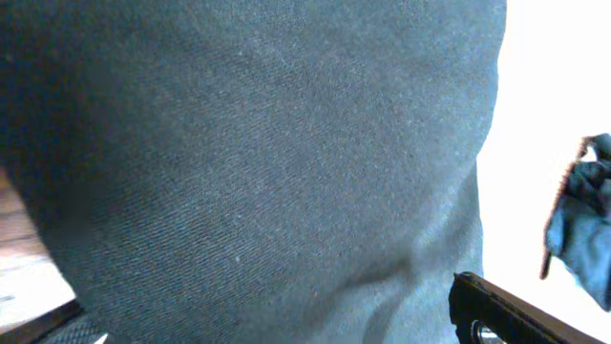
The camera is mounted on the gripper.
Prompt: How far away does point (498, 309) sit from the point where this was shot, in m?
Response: 0.072 m

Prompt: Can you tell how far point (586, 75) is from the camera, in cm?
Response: 43.8 cm

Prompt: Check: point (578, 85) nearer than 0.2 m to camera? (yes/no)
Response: no

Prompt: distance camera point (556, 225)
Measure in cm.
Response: 47.3 cm

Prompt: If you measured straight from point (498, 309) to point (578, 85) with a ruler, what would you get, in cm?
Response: 49.4 cm

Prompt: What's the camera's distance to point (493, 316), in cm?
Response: 7.5 cm

